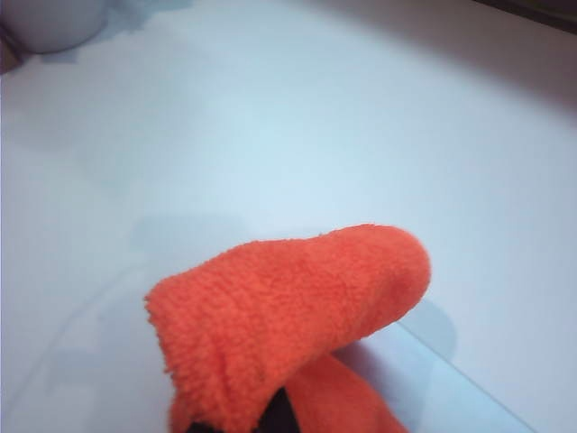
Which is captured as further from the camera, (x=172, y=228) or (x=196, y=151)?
(x=196, y=151)

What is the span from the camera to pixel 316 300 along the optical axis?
0.359ft

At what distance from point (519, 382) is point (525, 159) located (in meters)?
0.179

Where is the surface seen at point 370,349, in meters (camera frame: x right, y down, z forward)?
(0.044, 0.076, 0.232)

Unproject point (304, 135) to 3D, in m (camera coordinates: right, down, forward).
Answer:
(0.010, -0.072, 0.370)

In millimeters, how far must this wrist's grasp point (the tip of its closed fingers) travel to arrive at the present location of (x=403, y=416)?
147

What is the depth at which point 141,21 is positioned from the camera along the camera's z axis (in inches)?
20.43

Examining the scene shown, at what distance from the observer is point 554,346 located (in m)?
0.241

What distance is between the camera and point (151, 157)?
37.3cm

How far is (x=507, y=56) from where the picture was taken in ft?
1.336

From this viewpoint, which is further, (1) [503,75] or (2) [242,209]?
(1) [503,75]

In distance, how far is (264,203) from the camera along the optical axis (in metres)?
0.328

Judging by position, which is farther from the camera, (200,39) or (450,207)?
(200,39)

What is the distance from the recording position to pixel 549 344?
242 mm

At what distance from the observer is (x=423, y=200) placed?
314 mm

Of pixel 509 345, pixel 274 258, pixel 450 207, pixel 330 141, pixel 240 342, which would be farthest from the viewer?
pixel 330 141

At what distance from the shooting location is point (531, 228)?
0.952 feet

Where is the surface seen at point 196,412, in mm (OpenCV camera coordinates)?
(-20, 40, 83)

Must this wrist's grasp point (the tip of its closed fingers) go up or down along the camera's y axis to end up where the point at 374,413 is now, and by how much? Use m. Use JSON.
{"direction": "down", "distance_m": 0.055}

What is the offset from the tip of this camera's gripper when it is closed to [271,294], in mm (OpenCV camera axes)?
(3, -17, 7)

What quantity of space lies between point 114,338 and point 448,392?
20.7 cm

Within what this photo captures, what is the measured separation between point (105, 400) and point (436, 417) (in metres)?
0.190

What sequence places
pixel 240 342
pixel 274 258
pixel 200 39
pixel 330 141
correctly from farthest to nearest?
pixel 200 39, pixel 330 141, pixel 274 258, pixel 240 342

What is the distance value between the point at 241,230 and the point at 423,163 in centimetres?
15.8

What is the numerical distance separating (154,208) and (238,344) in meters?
0.267

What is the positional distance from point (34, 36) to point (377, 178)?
43.2cm

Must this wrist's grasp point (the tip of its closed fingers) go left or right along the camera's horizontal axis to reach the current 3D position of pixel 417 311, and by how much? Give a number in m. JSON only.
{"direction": "right", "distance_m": 0.088}
